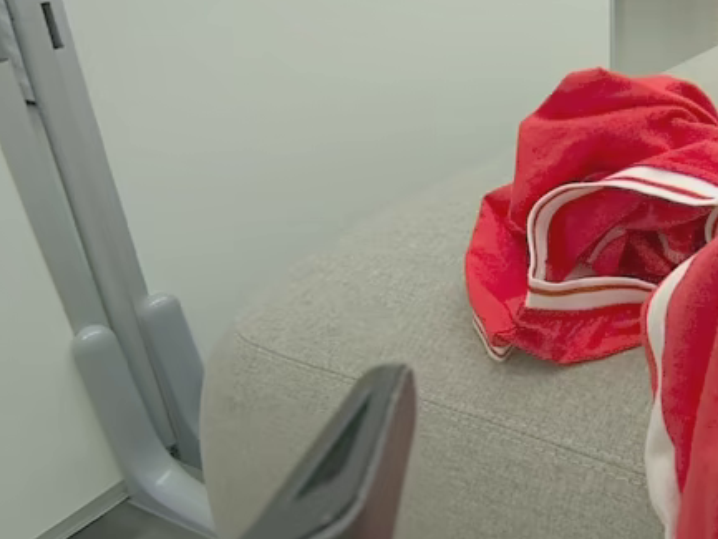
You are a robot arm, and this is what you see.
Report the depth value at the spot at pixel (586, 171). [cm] About 39 cm.
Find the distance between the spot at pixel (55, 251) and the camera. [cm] About 75 cm.
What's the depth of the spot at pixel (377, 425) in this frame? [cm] About 9 cm.
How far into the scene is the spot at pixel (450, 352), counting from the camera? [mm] About 442 mm.
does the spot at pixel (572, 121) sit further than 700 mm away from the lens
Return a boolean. False
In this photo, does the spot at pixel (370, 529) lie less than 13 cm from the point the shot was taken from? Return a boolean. True
